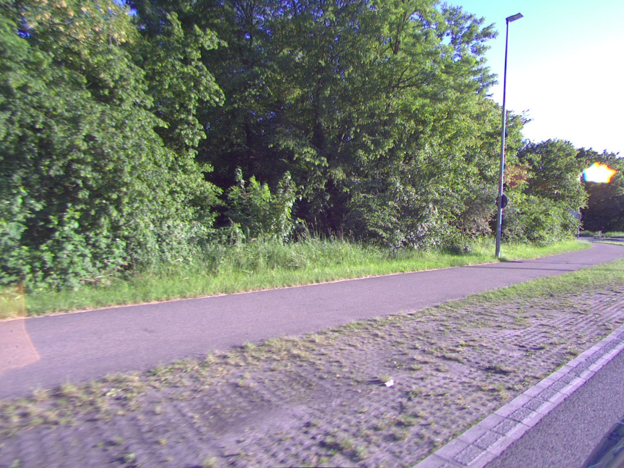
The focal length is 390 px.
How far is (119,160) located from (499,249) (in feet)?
55.5

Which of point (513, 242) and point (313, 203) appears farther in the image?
point (513, 242)

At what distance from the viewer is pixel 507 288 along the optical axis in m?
9.39

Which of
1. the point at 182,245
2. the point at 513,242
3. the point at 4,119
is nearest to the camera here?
the point at 4,119

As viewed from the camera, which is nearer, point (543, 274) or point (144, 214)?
point (144, 214)

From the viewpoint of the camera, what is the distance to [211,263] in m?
9.36

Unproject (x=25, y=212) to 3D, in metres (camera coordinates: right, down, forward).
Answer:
(-5.58, -0.40, 7.61)

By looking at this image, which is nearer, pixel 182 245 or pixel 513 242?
pixel 182 245

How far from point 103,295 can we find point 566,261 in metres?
17.0

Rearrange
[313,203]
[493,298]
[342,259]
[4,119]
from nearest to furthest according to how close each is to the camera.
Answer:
[4,119], [493,298], [342,259], [313,203]

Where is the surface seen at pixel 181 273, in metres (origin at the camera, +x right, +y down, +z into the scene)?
(-2.81, 0.81, 8.39)

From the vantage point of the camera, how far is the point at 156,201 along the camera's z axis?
986 cm

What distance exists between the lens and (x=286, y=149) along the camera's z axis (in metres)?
19.4

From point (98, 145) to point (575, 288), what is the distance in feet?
37.3

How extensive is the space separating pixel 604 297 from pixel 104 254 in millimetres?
10683

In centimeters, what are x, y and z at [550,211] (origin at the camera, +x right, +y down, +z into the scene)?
(1567, -139, 2521)

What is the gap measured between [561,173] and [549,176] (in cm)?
82

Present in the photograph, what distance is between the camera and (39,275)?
21.2ft

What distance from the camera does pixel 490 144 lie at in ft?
69.2

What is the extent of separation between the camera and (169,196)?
9.64 metres

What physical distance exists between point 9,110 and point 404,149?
14.0 m

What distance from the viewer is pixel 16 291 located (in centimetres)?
635

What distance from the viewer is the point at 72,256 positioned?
687 centimetres
